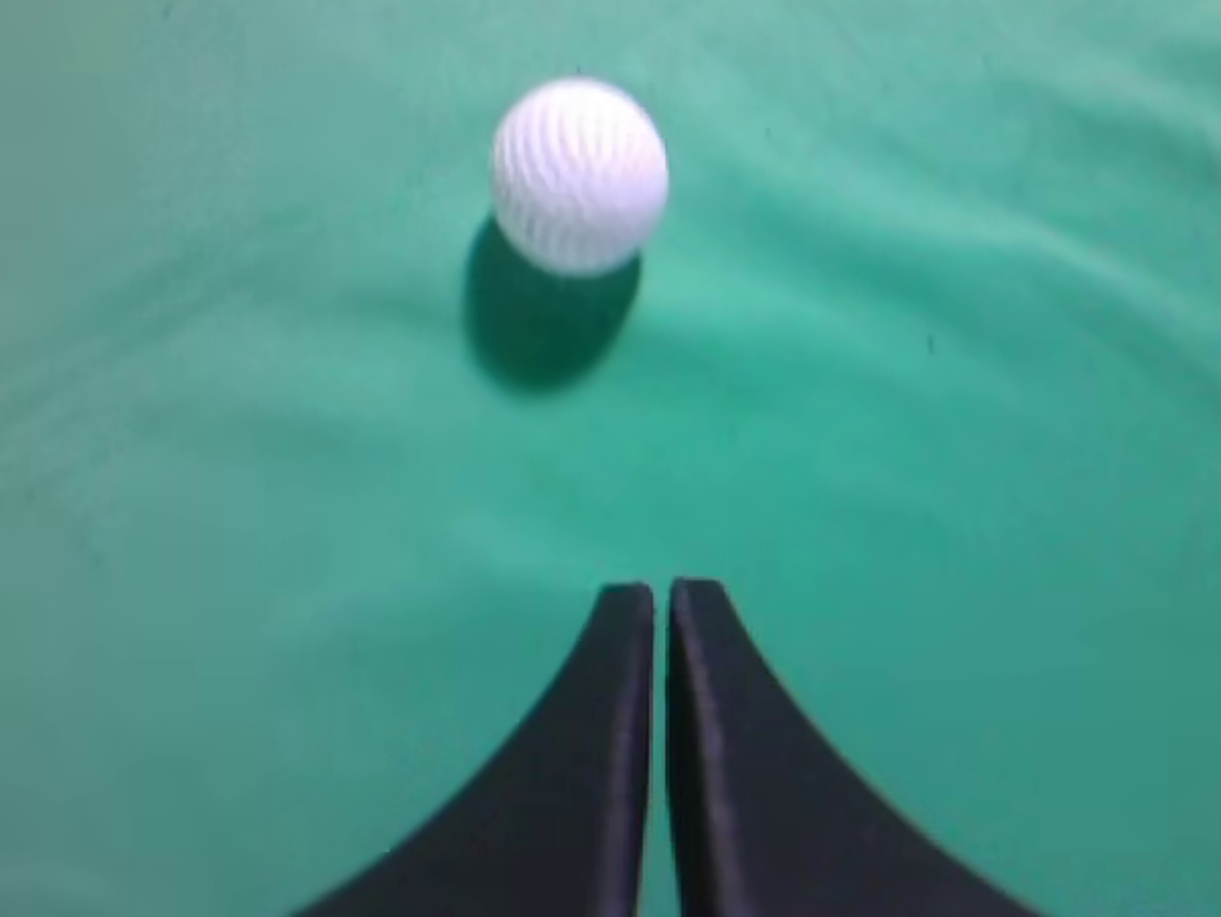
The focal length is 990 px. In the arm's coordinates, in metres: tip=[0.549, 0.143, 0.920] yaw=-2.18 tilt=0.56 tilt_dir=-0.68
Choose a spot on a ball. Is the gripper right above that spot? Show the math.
Ball: at (579, 177)
Spot straight below the gripper: (640, 625)
Error right in the image ≈ -0.014 m
Error up in the image ≈ 0.092 m
Image right, in the arm's axes = (cos(yaw), sin(yaw)) = (cos(-2.18), sin(-2.18)) = (-0.572, -0.820)
Image up, in the arm's axes = (-sin(yaw), cos(yaw)) = (0.820, -0.572)
Move = error right × image right + error up × image up = -0.014 × (-0.572, -0.820) + 0.092 × (0.820, -0.572) = (0.083, -0.041) m
New position = tip + move = (0.549, 0.143) + (0.083, -0.041) = (0.632, 0.102) m
Distance to move = √(0.083² + (-0.041)²) = 0.093 m
Lined up (within 0.02 m)? 0.093 ≥ 0.02, so no
